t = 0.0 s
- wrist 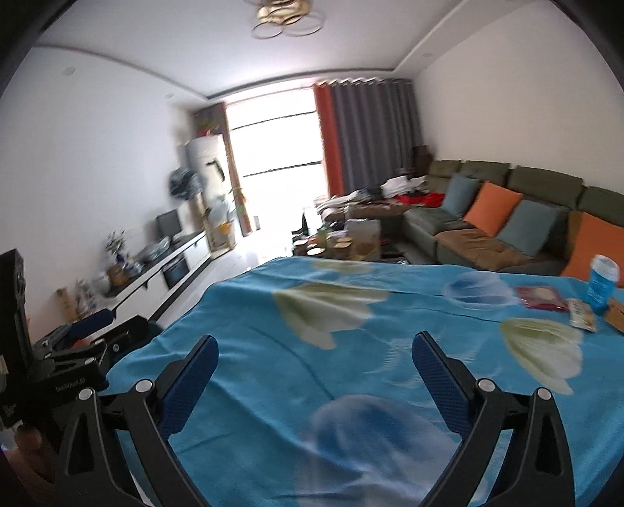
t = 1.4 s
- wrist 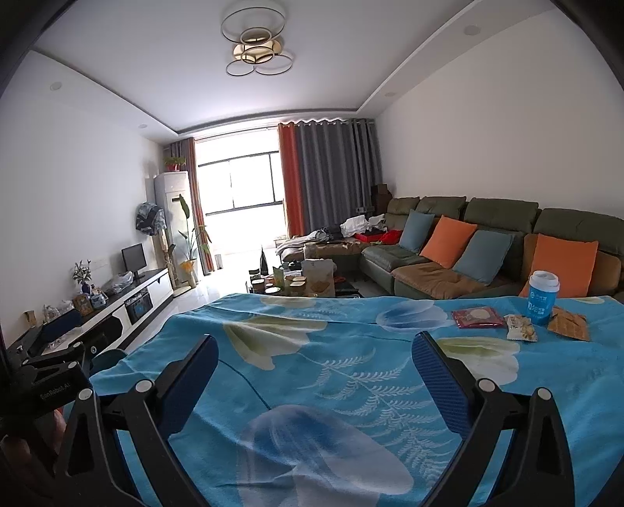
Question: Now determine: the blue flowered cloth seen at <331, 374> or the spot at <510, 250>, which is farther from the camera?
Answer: That would be the spot at <510, 250>.

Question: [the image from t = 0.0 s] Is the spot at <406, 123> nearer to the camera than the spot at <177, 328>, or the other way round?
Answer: The spot at <177, 328>, it seems.

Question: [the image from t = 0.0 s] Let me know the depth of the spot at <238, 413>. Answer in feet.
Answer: 0.6 feet, roughly.

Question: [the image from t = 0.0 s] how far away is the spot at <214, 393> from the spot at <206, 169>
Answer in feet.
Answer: About 11.2 feet apart.

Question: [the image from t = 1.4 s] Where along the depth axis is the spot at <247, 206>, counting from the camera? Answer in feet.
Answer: Estimated at 12.4 feet.

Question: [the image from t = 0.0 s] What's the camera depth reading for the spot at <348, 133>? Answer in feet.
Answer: The camera is 10.2 feet from the spot at <348, 133>.

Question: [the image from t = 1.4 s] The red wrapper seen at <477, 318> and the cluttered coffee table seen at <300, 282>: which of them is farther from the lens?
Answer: The cluttered coffee table is deeper.

